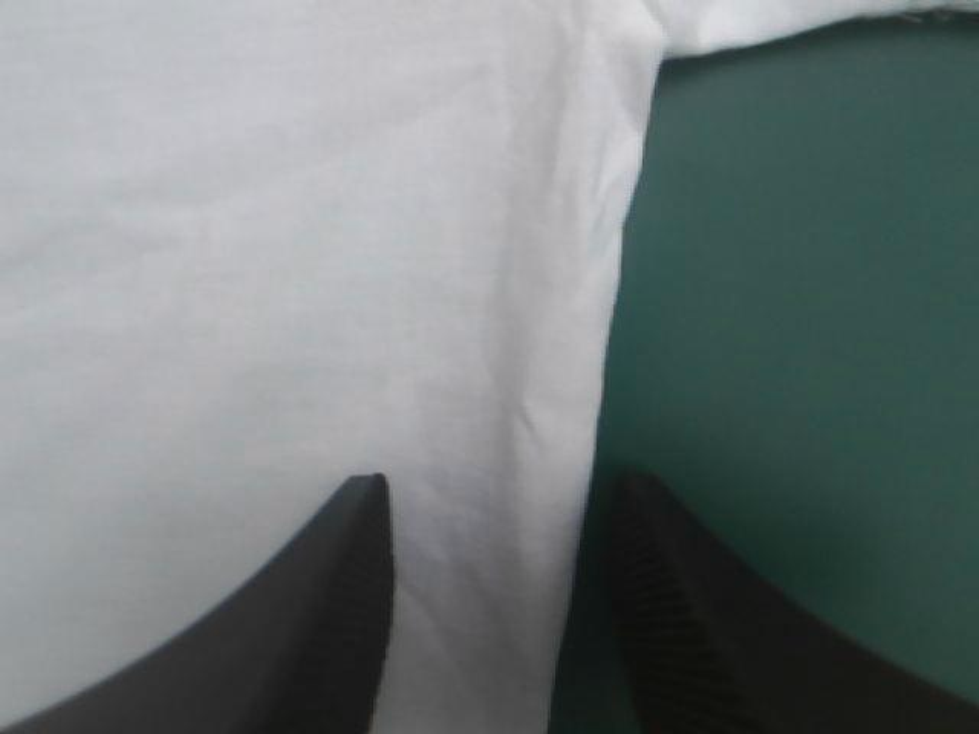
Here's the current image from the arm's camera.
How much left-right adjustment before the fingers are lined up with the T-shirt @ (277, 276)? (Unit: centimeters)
3.8 centimeters to the left.
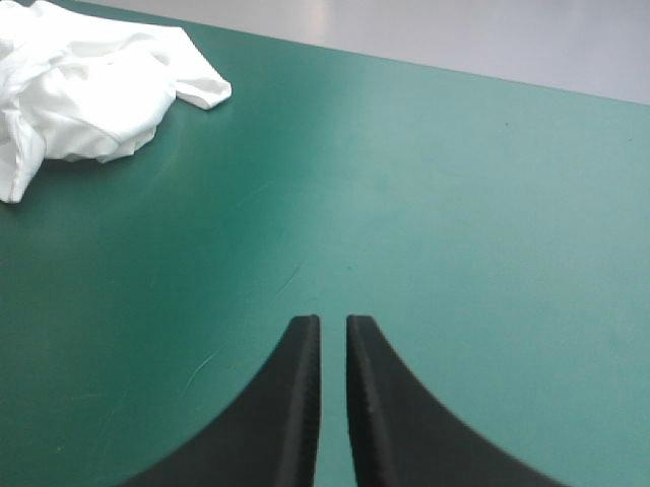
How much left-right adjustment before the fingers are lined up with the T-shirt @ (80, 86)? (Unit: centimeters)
18.6 centimeters to the left.
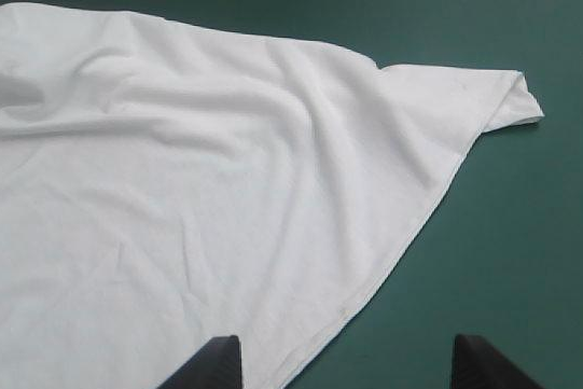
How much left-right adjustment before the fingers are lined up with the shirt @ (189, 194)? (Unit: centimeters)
11.7 centimeters to the left.
